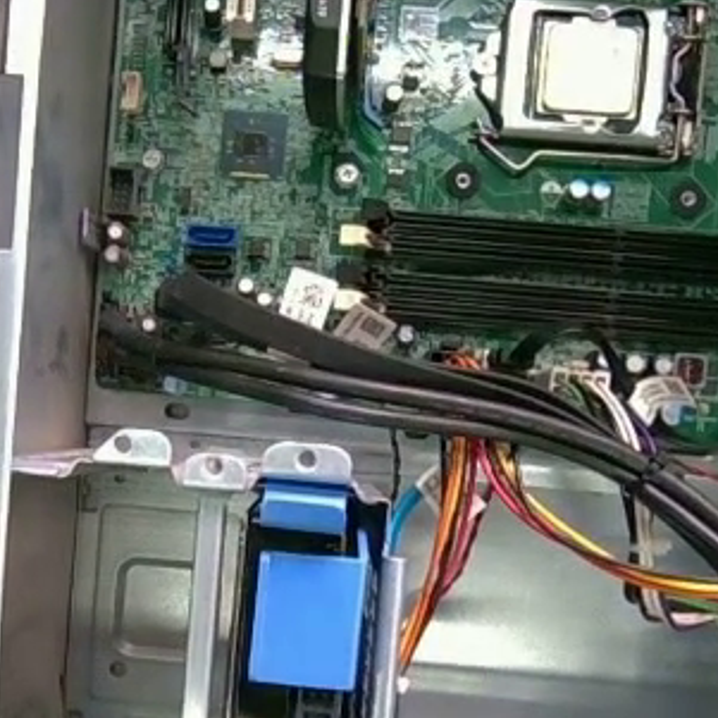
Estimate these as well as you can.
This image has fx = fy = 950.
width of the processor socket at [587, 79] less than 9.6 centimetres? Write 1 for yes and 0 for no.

1

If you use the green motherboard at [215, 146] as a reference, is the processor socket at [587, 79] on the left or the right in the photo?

Right

